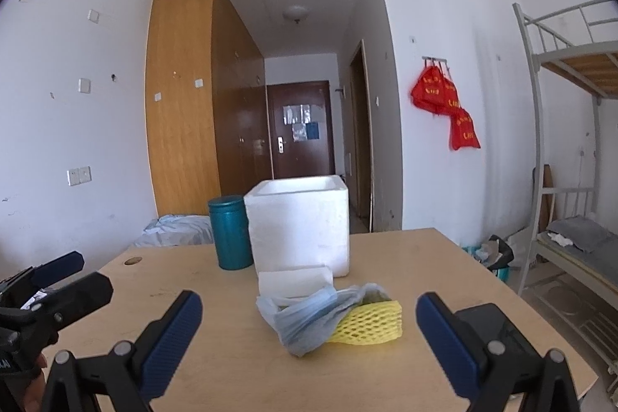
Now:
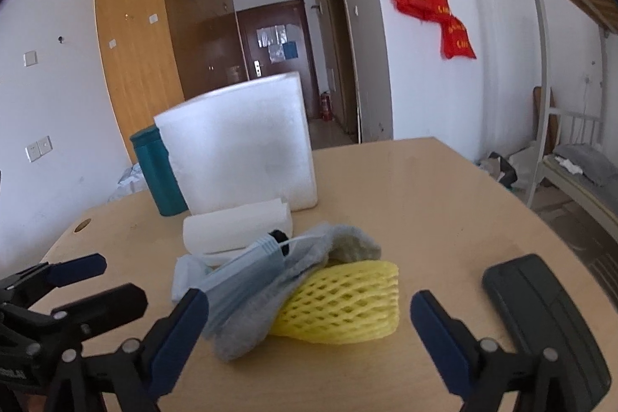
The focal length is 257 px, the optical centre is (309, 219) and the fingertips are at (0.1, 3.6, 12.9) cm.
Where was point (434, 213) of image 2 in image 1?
[428, 284]
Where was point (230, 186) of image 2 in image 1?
[292, 255]
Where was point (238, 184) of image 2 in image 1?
[298, 255]
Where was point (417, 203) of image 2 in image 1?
[416, 277]
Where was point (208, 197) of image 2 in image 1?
[274, 260]
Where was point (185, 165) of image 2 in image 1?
[261, 236]
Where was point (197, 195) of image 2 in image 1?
[267, 258]
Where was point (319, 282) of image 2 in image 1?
[359, 311]
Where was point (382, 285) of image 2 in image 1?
[393, 314]
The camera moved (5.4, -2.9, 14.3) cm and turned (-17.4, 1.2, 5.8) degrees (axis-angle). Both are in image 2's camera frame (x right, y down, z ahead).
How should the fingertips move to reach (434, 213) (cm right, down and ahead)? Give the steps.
In image 1: (428, 284)
Lens distortion: too large to triangulate
Estimated depth ~ 27.6 cm
Right of the camera ~ 14.8 cm
Down from the camera ~ -0.6 cm
From the fingertips = (right, down, depth) - fingertips = (14.8, -0.6, 27.6) - (0.1, 3.6, 12.9) = (14.7, -4.2, 14.7) cm
Is that point where the fingertips would close? no
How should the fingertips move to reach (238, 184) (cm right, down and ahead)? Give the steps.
In image 1: (298, 255)
Lens distortion: small
With the camera's turn undone = (298, 255) rotated by (17.4, -1.2, -5.8) degrees = (292, 178)
Shift in x = 292 - 238 = 54 px
Pixels from centre = 292 - 309 = -17 px
Depth = (focal length * move right - pixels from centre * move ahead) / shift = (257 * 5.4 - (-17) * 14.3) / 54 = (1387.8 - (-243.1)) / 54 = 1630.9 / 54 = 30.2 cm
Right of the camera ~ -8.5 cm
Down from the camera ~ -4.2 cm
From the fingertips = (right, down, depth) - fingertips = (-8.5, -4.2, 30.2) - (0.1, 3.6, 12.9) = (-8.6, -7.8, 17.3) cm
Is that point where the fingertips would close? no
